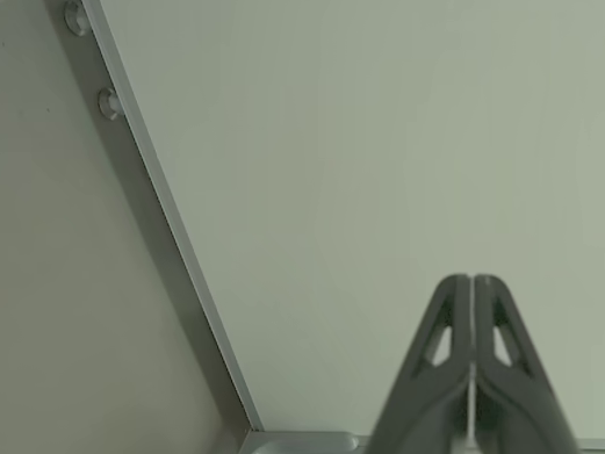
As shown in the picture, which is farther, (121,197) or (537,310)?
(121,197)

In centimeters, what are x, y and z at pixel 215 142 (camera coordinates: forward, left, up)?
(71.0, 9.5, 9.7)

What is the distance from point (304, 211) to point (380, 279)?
0.13 m

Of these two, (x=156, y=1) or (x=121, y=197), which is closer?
(x=156, y=1)

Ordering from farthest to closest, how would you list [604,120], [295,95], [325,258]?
[325,258], [295,95], [604,120]

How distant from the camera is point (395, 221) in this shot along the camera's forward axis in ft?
2.25

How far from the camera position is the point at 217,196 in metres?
0.74

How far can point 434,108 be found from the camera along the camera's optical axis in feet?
1.97

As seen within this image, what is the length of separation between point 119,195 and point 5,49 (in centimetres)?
21.1

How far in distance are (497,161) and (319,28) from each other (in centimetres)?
23.2

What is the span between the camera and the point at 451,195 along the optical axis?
25.36 inches

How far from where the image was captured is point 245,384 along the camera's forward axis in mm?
905

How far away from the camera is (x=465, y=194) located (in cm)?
63.8

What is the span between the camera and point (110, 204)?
0.80 metres

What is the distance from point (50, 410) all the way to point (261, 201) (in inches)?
12.74

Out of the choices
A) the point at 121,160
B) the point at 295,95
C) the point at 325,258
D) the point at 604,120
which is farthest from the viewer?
the point at 121,160

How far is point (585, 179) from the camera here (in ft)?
1.89

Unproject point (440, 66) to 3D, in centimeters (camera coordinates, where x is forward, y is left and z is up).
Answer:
(57.9, -14.1, 16.7)

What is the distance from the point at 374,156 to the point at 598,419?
0.51 metres

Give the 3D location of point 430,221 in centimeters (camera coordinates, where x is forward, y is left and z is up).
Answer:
(67.0, -15.1, 0.8)

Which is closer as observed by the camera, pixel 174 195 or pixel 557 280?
pixel 557 280

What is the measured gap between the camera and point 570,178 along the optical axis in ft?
1.91

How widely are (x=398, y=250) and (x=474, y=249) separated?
0.311 feet
